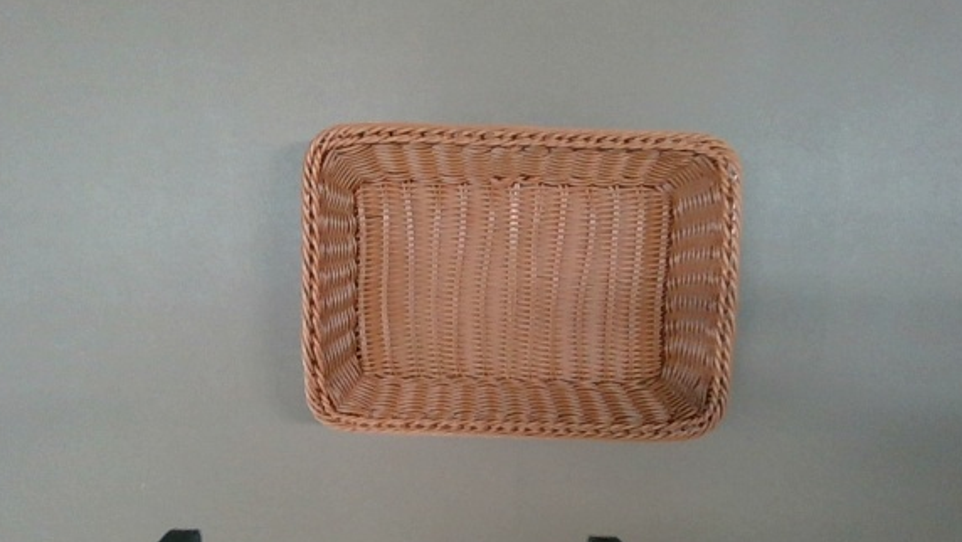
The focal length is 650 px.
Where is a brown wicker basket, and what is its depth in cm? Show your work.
Pixel: (510, 280)
Opposite edges: (303, 274), (735, 288)
Size in pixels = sqrt((735 - 303)**2 + (288 - 274)**2) = 432 px
Physical size ~ 34.5 cm
Depth = focal length * physical size / size in pixels = 650 * 34.5 / 432 = 51.9 cm
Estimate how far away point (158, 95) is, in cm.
56.1
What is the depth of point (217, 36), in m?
0.556
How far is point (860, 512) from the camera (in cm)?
60.0
